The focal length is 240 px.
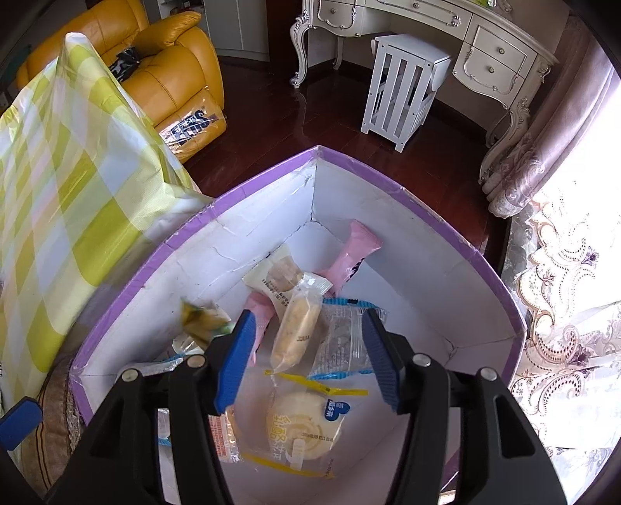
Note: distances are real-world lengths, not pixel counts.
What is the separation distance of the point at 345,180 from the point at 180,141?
0.855m

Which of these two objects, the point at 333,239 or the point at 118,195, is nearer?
the point at 118,195

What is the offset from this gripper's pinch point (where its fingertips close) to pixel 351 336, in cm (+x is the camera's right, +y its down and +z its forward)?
(3.6, 3.5, 7.2)

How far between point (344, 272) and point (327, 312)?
4.6cm

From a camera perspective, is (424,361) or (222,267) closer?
(424,361)

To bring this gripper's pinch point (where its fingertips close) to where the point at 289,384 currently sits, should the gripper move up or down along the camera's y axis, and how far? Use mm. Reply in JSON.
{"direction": "down", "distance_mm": 84}

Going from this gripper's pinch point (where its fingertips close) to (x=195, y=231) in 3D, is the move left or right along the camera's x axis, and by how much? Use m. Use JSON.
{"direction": "left", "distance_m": 0.085}

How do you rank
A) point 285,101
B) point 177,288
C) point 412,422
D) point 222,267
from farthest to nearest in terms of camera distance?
point 285,101, point 222,267, point 177,288, point 412,422

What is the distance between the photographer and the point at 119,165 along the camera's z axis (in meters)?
0.140

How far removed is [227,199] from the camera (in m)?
0.165

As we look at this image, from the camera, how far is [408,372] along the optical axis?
0.230 ft

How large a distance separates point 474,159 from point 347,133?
28.89 inches

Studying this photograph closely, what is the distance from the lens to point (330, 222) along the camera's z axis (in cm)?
26.6

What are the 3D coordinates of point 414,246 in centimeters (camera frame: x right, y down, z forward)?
(9.3, -0.8, 19.7)

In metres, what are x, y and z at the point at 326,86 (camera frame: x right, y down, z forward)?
(0.109, -1.050, 1.216)

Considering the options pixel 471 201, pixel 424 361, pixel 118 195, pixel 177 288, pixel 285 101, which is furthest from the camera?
pixel 285 101

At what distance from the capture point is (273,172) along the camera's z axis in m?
0.175

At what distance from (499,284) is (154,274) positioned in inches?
10.41

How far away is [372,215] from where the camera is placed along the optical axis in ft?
0.696

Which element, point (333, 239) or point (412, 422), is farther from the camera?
point (333, 239)

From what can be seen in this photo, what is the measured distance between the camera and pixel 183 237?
0.156m

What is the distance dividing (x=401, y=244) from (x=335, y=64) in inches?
67.13

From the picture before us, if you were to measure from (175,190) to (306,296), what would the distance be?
149mm

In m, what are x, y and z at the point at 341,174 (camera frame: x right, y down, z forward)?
(0.027, -0.069, 0.194)

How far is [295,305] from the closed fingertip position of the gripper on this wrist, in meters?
0.091

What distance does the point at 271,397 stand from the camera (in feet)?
0.644

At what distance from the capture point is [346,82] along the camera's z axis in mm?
1258
